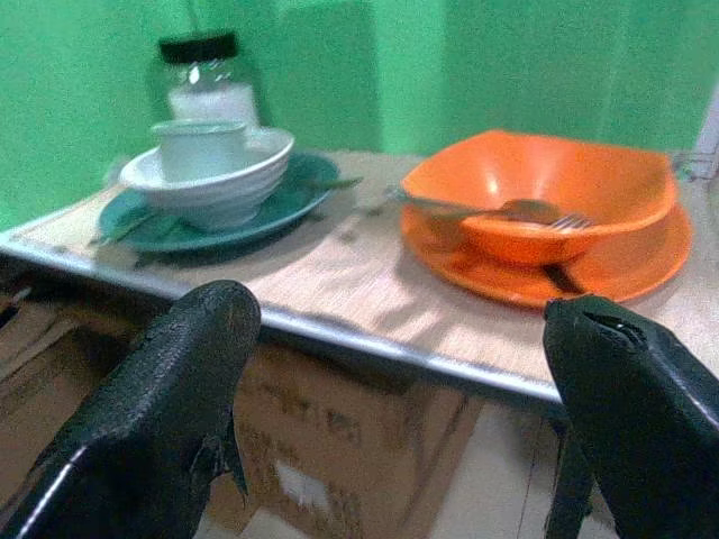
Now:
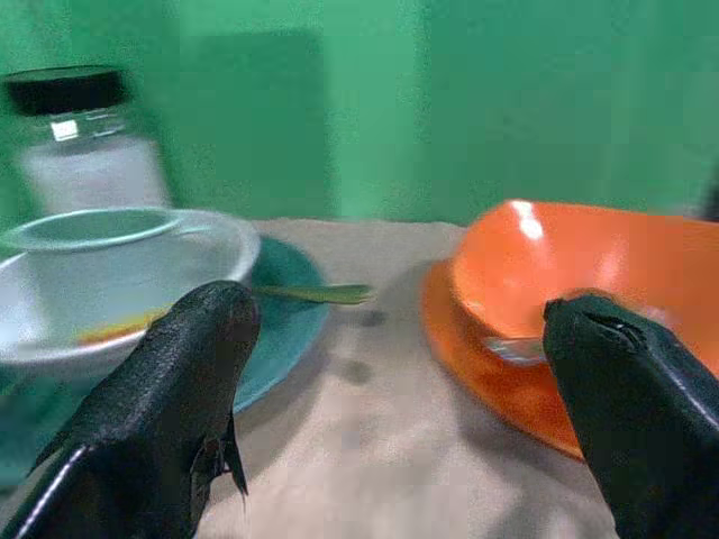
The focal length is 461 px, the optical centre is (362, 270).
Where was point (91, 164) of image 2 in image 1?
[209, 99]
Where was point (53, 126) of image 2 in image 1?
[188, 72]
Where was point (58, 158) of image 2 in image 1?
[191, 94]
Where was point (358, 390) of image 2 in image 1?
[342, 247]
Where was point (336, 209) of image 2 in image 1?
[379, 144]
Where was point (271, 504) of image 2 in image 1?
[268, 286]
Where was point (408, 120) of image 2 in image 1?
[433, 73]
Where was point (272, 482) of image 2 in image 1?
[273, 278]
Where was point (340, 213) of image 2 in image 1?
[382, 148]
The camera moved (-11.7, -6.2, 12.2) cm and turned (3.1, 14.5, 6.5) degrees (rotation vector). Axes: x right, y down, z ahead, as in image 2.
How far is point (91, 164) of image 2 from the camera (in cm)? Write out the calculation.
Same point in image 1: (209, 99)
Lens distortion: small
With the camera's turn undone = (209, 99) rotated by (-3.1, -14.5, -6.5) degrees = (49, 134)
Shift in x = 49 − 91 = -42 px
Pixels from centre = 49 − 362 = -313 px
Depth = (focal length × move right − pixels from centre × move ahead) ÷ shift = (461 × (-11.7) − (-313) × 12.2) ÷ (-42) = (-5393.7 − (-3818.6)) ÷ (-42) = -1575.1 ÷ (-42) = 37.5 cm
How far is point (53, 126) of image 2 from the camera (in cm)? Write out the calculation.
Same point in image 1: (188, 72)
Lens distortion: small
With the camera's turn undone = (188, 72) rotated by (-3.1, -14.5, -6.5) degrees = (19, 105)
Shift in x = 19 − 53 = -34 px
Pixels from centre = 19 − 362 = -343 px
Depth = (focal length × move right − pixels from centre × move ahead) ÷ shift = (461 × (-11.7) − (-343) × 12.2) ÷ (-34) = (-5393.7 − (-4184.6)) ÷ (-34) = -1209.1 ÷ (-34) = 35.6 cm
